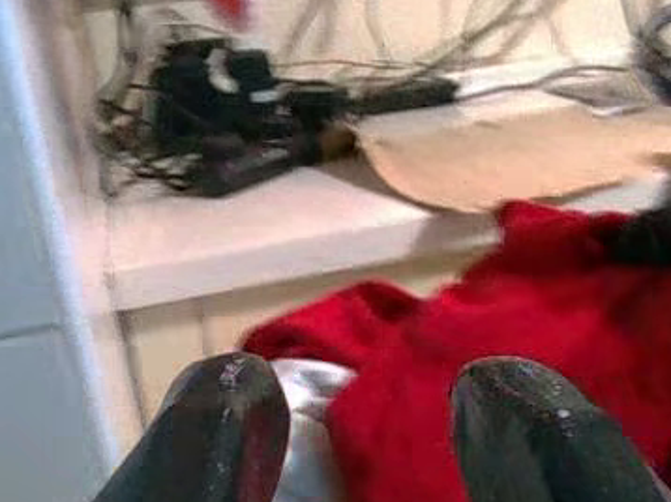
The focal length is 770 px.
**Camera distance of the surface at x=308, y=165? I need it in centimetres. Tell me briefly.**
From the viewpoint of this photo, the surface at x=308, y=165 is 83.6 centimetres away.

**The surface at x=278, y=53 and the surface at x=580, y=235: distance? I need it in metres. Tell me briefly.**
A string stretched from the surface at x=278, y=53 to the surface at x=580, y=235 would measure 0.748 metres.

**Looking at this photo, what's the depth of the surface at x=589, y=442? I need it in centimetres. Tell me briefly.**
The surface at x=589, y=442 is at a depth of 7.1 centimetres.

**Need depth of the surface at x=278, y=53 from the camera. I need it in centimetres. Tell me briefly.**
The camera is separated from the surface at x=278, y=53 by 103.0 centimetres.

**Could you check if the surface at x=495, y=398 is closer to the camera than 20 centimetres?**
Yes.

